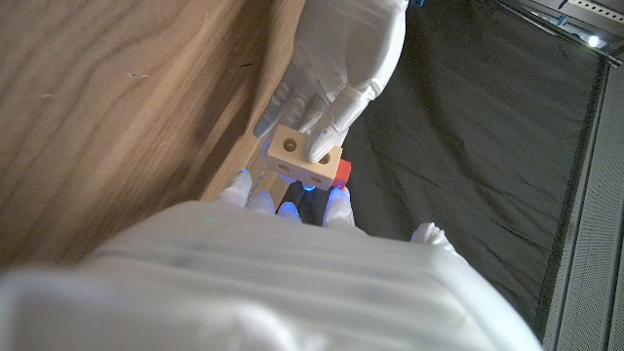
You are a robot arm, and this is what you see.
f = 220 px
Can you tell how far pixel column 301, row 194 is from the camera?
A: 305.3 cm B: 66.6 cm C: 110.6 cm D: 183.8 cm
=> B
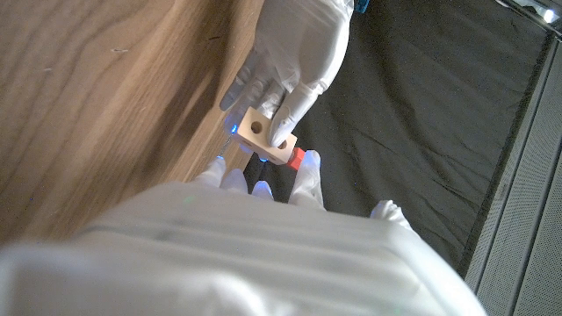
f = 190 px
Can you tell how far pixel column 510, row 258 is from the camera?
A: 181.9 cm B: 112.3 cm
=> B
